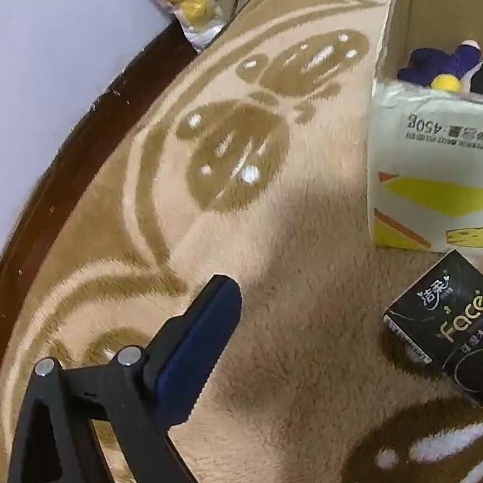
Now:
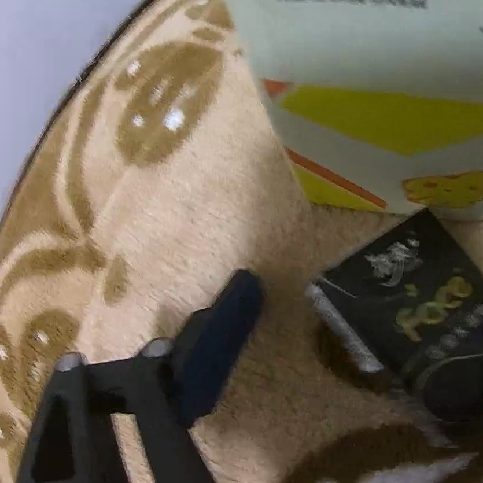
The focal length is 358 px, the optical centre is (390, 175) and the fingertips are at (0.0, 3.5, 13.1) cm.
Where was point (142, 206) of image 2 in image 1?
[226, 244]
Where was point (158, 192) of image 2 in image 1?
[241, 233]
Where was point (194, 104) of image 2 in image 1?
[266, 162]
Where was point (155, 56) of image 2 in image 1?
[215, 112]
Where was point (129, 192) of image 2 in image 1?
[209, 231]
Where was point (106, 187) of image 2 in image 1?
[182, 225]
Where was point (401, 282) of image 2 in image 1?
[439, 306]
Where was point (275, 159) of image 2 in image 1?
[345, 211]
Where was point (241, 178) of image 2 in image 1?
[317, 224]
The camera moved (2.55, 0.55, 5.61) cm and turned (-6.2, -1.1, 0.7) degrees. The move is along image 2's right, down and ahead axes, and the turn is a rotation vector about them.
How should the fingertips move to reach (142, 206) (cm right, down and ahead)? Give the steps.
In image 1: (226, 244)
Lens distortion: too large to triangulate
Depth ≈ 13.9 cm
Right of the camera ≈ -11.7 cm
Down from the camera ≈ 1.5 cm
Offset = (right, down, depth) - fingertips = (-11.7, 1.5, 13.9) - (0.0, 3.5, 13.1) = (-11.7, -2.0, 0.8) cm
Is that point where the fingertips would close? no
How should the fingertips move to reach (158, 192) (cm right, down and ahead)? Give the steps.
In image 1: (241, 233)
Lens distortion: too large to triangulate
Depth ≈ 14.1 cm
Right of the camera ≈ -10.8 cm
Down from the camera ≈ 0.8 cm
Offset = (right, down, depth) - fingertips = (-10.8, 0.8, 14.1) - (0.0, 3.5, 13.1) = (-10.8, -2.7, 1.0) cm
Is that point where the fingertips would close? no
